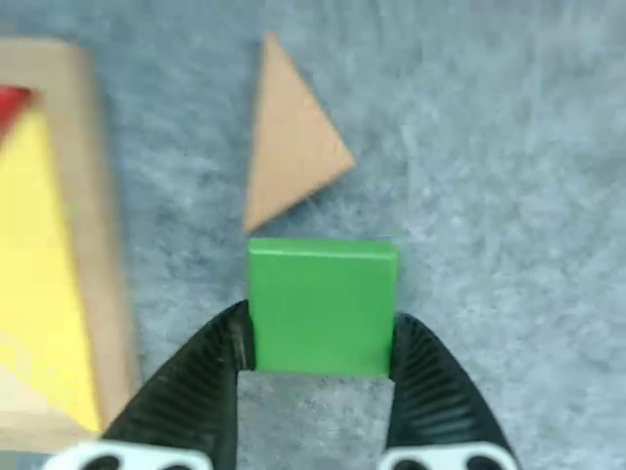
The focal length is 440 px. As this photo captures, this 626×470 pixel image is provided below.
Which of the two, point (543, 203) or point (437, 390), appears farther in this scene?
point (543, 203)

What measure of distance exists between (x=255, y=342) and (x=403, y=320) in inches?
1.53

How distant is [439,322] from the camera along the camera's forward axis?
127mm

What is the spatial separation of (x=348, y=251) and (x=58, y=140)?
0.242ft

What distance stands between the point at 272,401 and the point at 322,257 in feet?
0.198

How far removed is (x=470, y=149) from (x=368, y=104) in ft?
0.092

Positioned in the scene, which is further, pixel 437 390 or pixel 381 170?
pixel 381 170

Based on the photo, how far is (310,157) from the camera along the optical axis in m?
0.105

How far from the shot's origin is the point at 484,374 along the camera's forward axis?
0.435 feet

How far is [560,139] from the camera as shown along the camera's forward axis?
0.109 m

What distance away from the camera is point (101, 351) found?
0.126 meters

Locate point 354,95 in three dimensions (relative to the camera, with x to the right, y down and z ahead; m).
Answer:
(0.007, -0.034, 0.107)

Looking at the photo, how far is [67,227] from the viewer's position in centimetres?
11.3

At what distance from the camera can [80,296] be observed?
0.120m

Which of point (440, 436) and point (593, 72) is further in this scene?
point (593, 72)

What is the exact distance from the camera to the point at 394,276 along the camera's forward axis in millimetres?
106

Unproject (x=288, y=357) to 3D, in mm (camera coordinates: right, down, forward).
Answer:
(-9, 32, 114)

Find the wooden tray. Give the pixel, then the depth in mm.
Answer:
[91, 225], 113 mm
